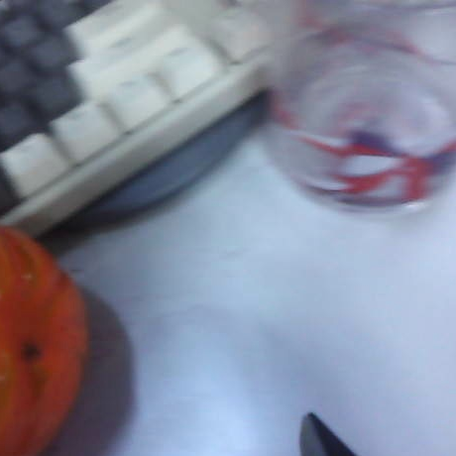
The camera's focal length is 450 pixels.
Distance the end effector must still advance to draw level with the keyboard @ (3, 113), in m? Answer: Still 0.111 m.
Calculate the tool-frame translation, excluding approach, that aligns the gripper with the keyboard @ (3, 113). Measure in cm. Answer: It's 5.7 cm to the left and 3.7 cm up.
